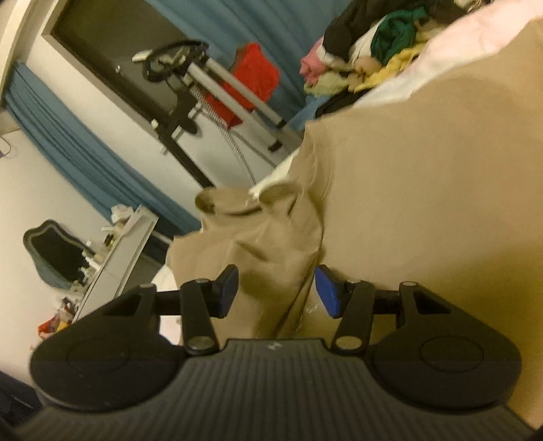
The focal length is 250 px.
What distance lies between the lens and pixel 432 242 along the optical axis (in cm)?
11.9

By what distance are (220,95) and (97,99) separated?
45.38 inches

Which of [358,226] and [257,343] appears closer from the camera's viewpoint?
[257,343]

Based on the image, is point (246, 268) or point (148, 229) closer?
point (246, 268)

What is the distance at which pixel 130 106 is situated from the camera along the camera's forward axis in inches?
52.35

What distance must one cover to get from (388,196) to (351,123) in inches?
3.85

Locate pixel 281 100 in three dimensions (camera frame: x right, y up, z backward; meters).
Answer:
(0.026, 0.549, -1.165)

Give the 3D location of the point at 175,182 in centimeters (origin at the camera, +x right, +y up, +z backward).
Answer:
(-65.7, 19.2, -155.9)

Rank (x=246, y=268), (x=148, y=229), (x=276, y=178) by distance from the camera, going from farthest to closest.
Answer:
(x=148, y=229), (x=276, y=178), (x=246, y=268)

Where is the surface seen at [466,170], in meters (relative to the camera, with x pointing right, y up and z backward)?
(0.117, 0.025, -0.122)

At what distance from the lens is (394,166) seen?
0.17 m

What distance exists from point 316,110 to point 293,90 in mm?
290

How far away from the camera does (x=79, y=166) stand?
135.2 cm

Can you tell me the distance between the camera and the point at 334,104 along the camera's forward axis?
870mm

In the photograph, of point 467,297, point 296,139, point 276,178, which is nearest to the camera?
point 467,297

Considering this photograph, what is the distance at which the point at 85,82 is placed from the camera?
1133mm

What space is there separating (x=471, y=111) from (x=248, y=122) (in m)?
0.72

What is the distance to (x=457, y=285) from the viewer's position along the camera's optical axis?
0.314 feet

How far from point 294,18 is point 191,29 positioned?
1.607 feet

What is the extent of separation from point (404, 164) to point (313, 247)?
9.1 centimetres

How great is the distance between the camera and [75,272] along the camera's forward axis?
3.678 ft

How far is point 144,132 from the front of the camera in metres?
1.36
